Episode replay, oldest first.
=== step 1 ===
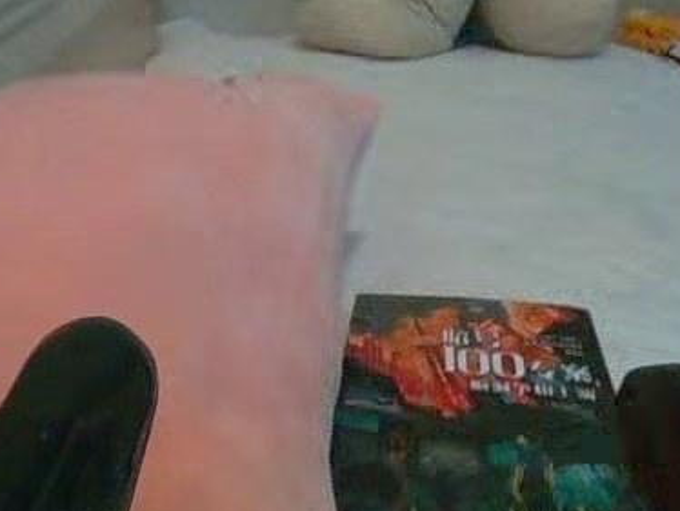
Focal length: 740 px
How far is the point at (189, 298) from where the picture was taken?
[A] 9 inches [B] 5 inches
[A] 9 inches
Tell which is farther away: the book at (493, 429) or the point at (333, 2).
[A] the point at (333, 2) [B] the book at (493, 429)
[A] the point at (333, 2)
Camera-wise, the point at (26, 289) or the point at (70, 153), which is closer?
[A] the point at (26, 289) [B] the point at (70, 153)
[A] the point at (26, 289)
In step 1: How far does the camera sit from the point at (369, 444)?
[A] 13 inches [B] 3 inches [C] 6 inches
[A] 13 inches
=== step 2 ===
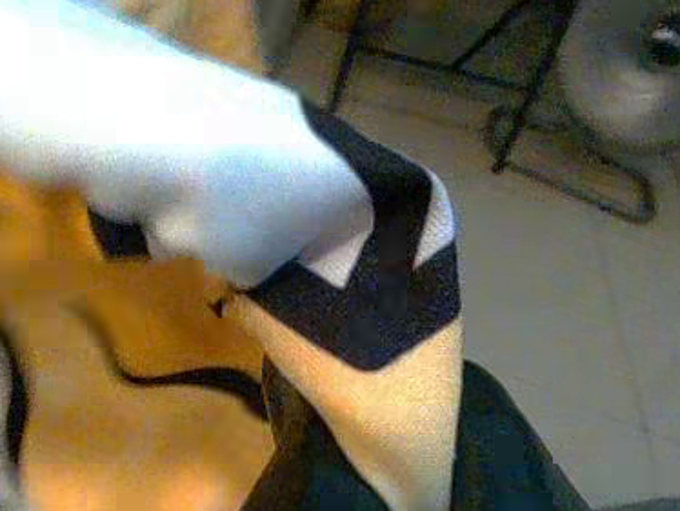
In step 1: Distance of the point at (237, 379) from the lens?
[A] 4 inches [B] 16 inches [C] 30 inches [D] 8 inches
[D] 8 inches
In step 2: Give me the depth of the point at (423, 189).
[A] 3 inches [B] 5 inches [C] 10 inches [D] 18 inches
[A] 3 inches
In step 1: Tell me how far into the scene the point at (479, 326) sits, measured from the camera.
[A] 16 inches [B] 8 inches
[A] 16 inches
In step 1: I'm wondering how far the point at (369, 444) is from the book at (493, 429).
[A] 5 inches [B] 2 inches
[B] 2 inches
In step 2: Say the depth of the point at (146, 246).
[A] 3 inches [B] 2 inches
[A] 3 inches
